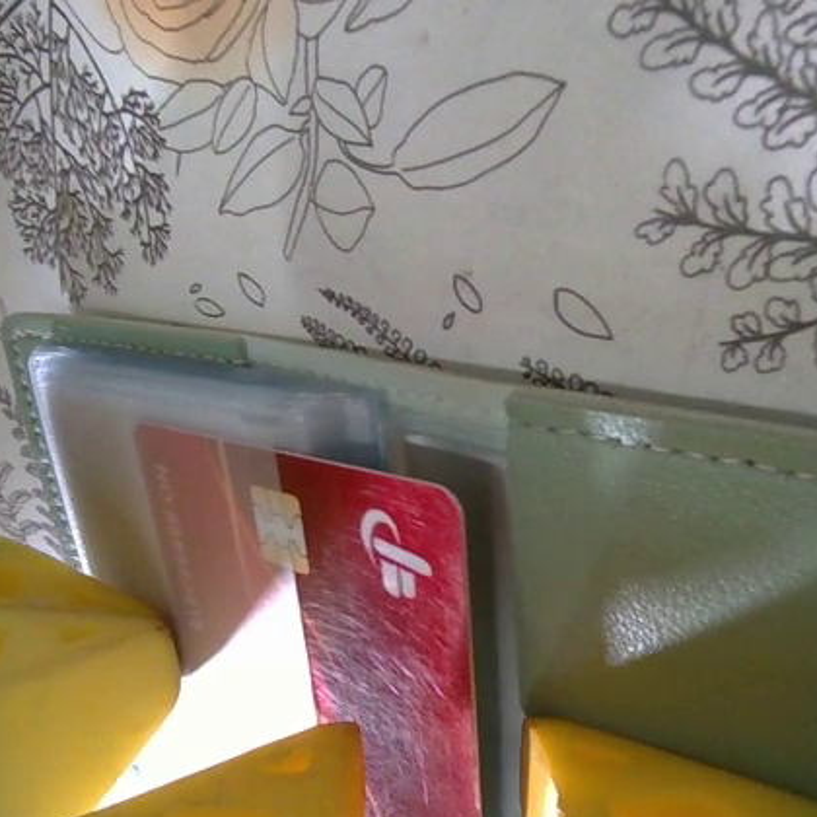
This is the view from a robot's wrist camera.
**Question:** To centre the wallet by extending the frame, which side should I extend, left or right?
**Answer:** right

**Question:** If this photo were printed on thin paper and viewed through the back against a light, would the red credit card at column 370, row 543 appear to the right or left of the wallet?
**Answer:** right

